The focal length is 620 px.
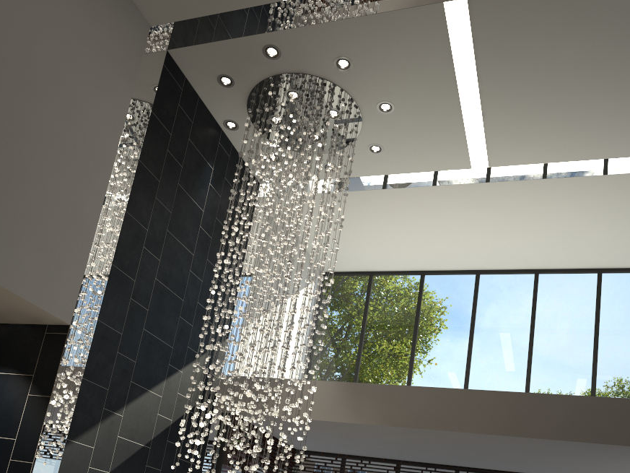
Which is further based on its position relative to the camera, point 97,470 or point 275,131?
point 275,131

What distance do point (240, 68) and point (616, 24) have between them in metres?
3.50

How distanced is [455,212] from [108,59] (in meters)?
4.72

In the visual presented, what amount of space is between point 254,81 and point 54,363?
368 centimetres

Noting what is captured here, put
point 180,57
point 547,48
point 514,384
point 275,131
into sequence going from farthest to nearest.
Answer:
point 514,384 > point 275,131 > point 180,57 > point 547,48

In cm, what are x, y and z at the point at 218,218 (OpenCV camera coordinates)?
(-116, -20, 777)

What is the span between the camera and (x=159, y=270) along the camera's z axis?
657 cm

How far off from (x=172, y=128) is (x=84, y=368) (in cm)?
281

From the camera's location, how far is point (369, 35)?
6432 mm

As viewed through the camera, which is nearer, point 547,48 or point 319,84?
point 547,48

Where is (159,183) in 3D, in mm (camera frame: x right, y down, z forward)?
(-1598, -516, 6690)

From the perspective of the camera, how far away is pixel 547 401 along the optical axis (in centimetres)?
646

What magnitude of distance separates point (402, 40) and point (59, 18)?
2984mm

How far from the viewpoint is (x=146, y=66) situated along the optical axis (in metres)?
6.65

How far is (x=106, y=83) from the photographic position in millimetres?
6059

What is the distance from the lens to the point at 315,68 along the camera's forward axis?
690 centimetres

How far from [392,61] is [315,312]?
2.53 m

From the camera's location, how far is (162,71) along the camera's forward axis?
6.90m

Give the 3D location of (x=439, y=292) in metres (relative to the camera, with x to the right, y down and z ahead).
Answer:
(1.98, 0.89, 10.07)

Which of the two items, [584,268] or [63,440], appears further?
[584,268]

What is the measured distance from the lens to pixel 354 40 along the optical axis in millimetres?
6507

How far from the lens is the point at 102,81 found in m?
6.01

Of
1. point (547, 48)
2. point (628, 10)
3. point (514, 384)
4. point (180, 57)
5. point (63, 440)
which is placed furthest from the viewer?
point (514, 384)
